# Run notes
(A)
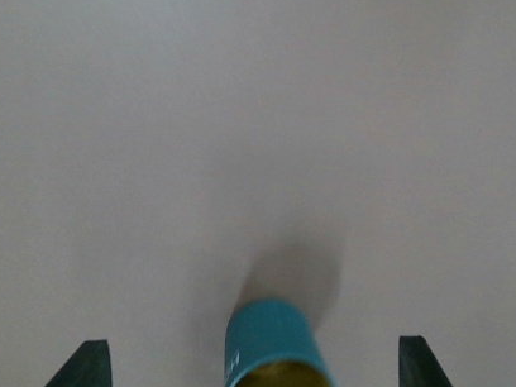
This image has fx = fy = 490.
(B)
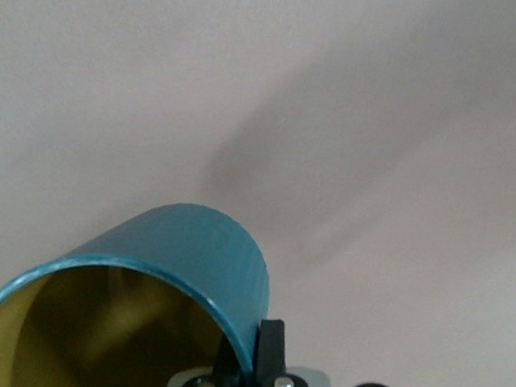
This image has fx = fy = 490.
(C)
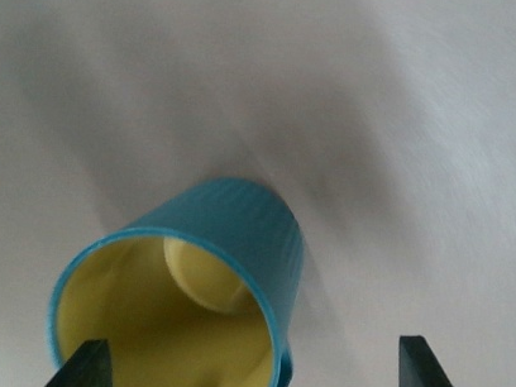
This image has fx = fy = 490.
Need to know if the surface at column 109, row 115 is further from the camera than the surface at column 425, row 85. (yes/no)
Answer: yes
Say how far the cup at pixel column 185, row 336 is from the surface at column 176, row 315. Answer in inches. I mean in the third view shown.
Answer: roughly 0.6 inches
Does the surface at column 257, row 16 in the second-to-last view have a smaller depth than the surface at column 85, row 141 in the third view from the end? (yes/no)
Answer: yes
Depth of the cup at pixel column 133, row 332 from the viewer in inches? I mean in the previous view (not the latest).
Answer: roughly 8.1 inches
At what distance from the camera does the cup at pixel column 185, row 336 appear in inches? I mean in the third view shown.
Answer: roughly 8.6 inches
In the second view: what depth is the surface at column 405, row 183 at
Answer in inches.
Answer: roughly 12.0 inches
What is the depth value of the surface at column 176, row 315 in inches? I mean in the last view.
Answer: roughly 9.1 inches
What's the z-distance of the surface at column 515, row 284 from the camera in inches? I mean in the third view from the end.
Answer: roughly 17.8 inches
